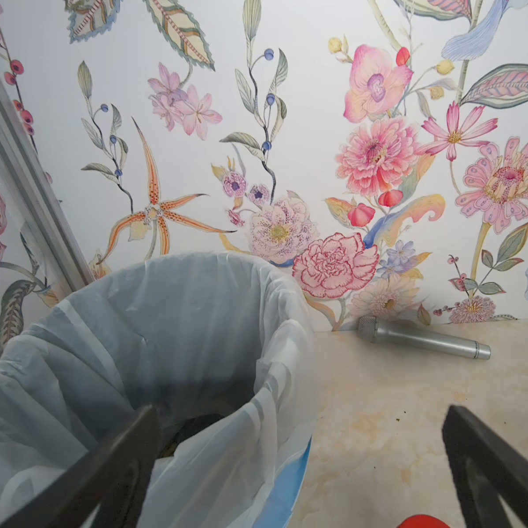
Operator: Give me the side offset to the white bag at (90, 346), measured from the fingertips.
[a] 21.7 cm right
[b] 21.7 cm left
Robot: [b]
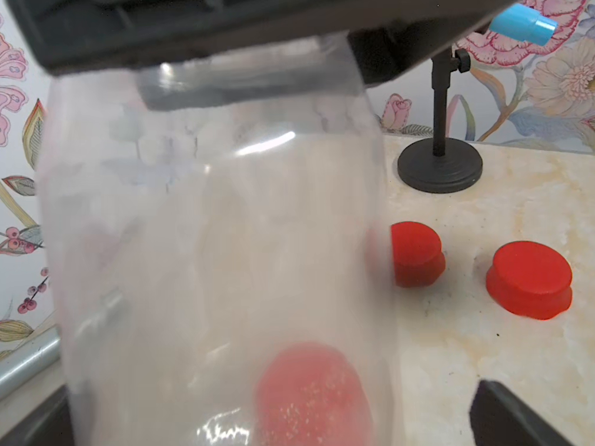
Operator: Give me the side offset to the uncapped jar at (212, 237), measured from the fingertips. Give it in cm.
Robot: 1.5 cm left
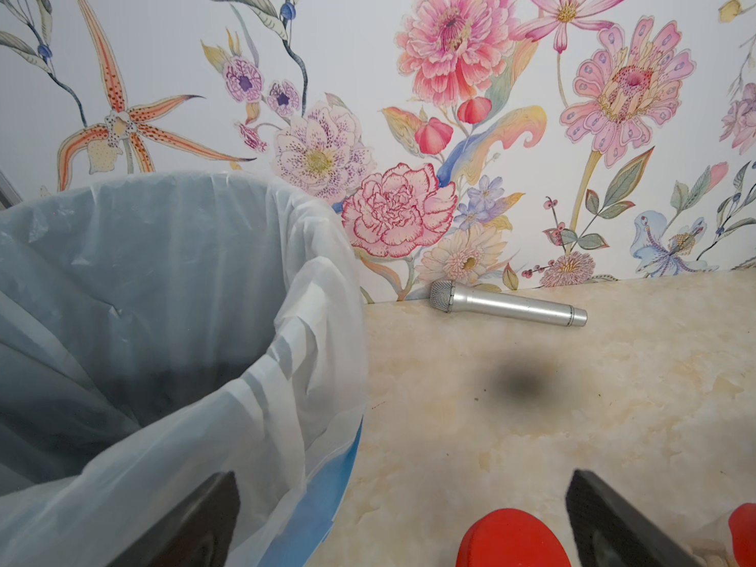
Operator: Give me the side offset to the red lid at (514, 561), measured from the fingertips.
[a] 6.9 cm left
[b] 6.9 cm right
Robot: [b]
